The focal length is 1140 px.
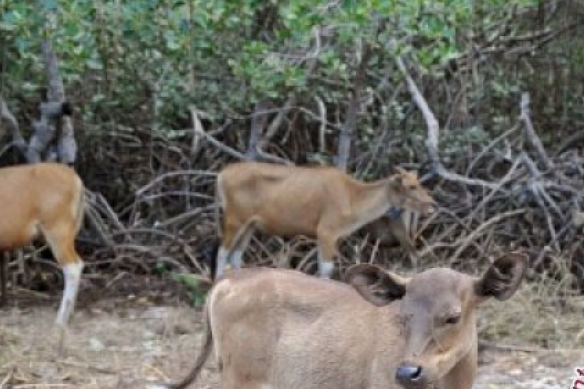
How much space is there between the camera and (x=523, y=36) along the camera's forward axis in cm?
1100

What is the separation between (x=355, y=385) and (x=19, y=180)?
5.74 m

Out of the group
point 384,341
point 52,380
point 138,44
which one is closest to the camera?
point 384,341

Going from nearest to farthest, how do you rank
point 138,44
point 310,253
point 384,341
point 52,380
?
point 384,341, point 52,380, point 138,44, point 310,253

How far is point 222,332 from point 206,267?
5.88 meters

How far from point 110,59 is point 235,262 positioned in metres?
2.22

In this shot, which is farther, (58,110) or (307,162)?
(307,162)

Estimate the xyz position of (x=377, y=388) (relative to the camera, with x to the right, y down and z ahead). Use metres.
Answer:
(0.32, 0.73, 4.24)

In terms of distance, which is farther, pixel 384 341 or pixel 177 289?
pixel 177 289

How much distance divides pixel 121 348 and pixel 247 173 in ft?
7.73

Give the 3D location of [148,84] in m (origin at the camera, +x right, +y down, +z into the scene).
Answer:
(-1.27, -0.97, 10.13)

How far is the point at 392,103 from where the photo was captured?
36.4ft

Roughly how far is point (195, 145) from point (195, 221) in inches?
31.2

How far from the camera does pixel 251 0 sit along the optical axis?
7.92 m

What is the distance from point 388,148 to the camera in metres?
11.6

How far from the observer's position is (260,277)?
4.82 m

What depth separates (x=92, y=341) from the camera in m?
8.73

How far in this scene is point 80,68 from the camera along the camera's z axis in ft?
26.6

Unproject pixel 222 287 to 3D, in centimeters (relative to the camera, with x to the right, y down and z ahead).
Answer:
(-30, 40, 490)

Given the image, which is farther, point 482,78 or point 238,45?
point 482,78

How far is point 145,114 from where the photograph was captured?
11.0 meters

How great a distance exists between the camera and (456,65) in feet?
38.4

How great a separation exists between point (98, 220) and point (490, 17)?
4106 mm
